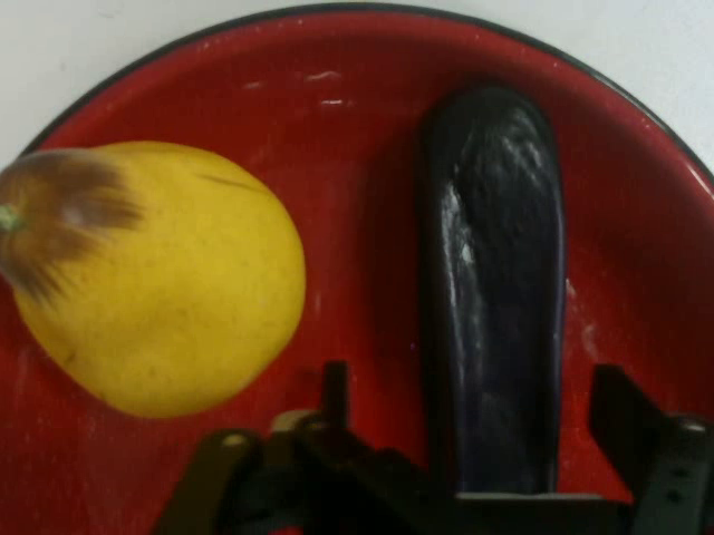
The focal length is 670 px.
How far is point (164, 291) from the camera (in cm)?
15.4
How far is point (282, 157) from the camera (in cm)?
21.7
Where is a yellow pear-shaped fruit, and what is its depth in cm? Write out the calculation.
Pixel: (157, 280)
Opposite edges: (11, 286), (305, 273)
Size in pixels = √((305 − 11)² + (286 − 273)²) = 294 px
Real size ≈ 7.2 cm
Depth = focal length × real size ÷ size in pixels = 670 × 7.2 ÷ 294 = 16.4 cm
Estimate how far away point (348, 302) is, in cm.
21.9
